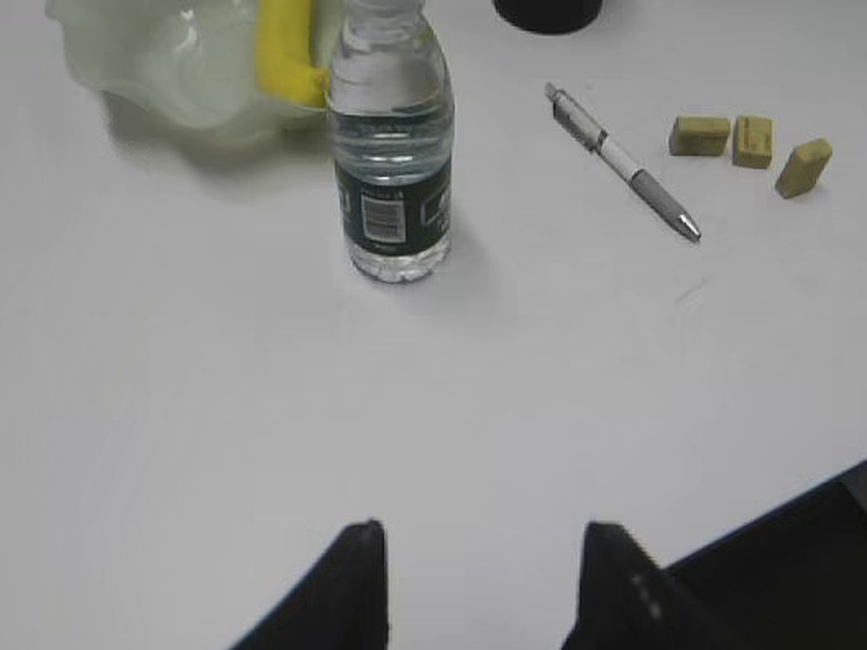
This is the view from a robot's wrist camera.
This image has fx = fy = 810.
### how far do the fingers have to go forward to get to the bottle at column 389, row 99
Around 26.0 cm forward.

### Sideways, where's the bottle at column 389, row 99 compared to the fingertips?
Roughly 3.6 cm left for the bottle at column 389, row 99.

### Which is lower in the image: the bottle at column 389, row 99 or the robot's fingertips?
In the image, the robot's fingertips appear lower than the bottle at column 389, row 99.

